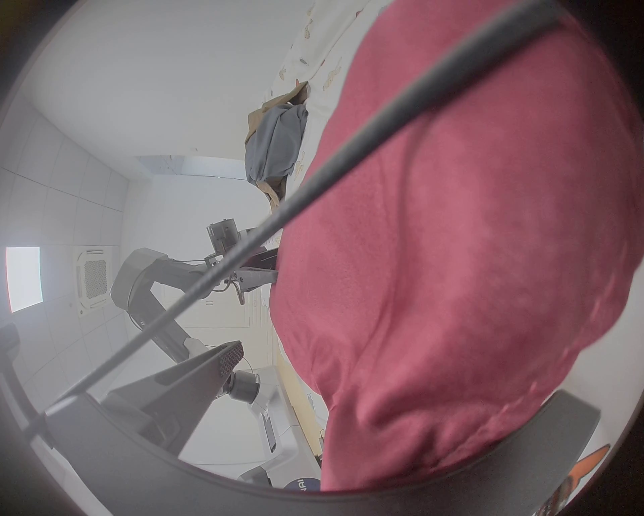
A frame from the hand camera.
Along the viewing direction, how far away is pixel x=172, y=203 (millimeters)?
It's roughly 2387 millimeters from the lens.
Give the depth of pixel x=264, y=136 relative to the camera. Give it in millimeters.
Its depth is about 420 millimeters.
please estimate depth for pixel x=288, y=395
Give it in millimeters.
The depth is 377 millimeters.
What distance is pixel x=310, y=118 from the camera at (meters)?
The camera is 0.375 meters from pixel x=310, y=118.
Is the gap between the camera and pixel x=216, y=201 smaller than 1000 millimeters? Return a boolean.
False
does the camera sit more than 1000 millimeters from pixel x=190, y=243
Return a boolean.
True
